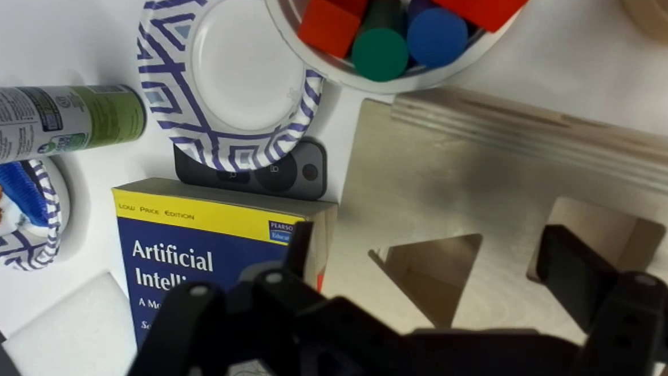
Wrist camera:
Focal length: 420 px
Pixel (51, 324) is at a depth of 506mm.
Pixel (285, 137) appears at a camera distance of 289mm.
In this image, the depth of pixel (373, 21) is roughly 219mm.
